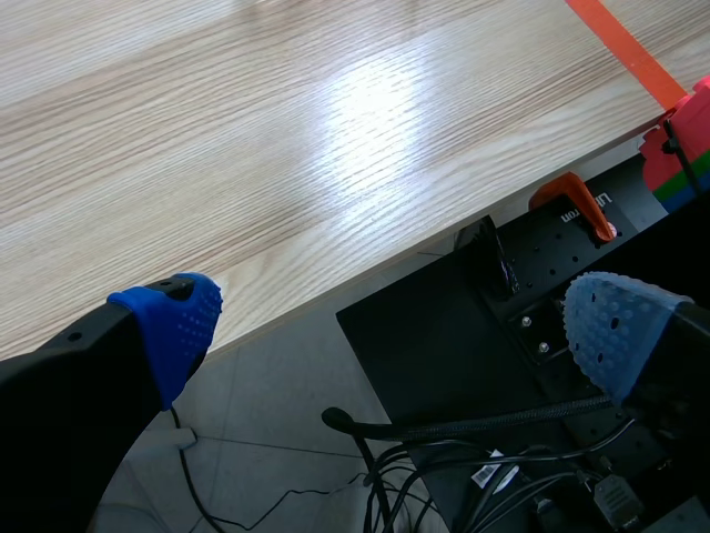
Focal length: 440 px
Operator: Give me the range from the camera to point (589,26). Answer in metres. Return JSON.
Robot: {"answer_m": 0.283}
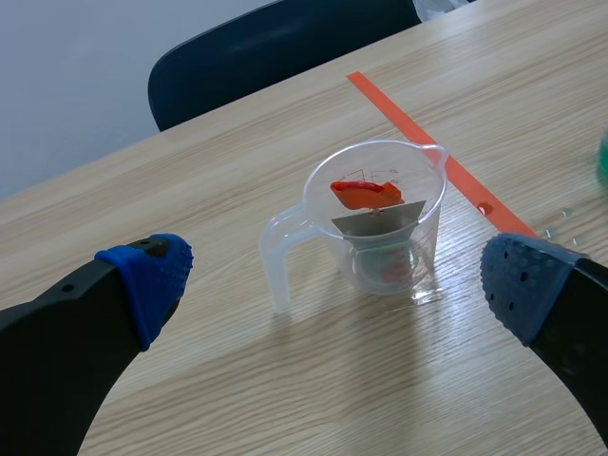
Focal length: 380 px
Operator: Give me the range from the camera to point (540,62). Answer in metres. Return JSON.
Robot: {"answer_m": 0.426}
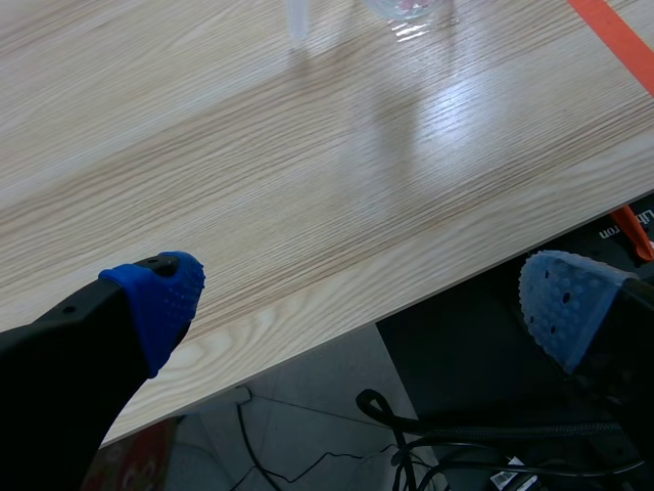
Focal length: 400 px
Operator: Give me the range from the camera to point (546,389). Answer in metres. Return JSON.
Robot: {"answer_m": 0.416}
